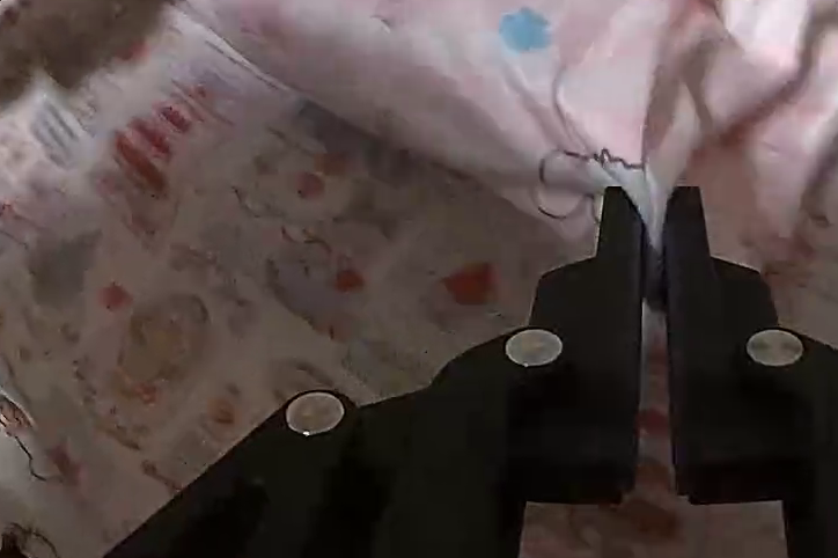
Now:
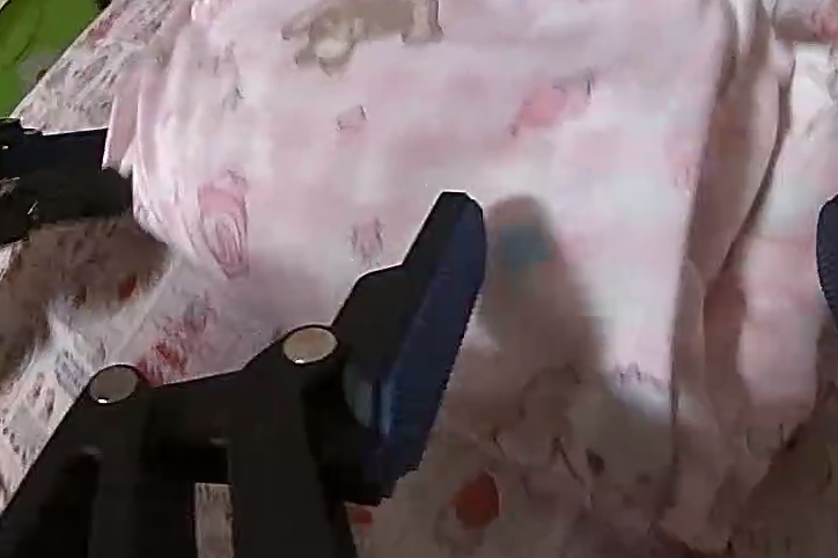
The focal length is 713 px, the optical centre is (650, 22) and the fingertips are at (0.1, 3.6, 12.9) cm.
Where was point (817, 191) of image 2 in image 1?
[818, 85]
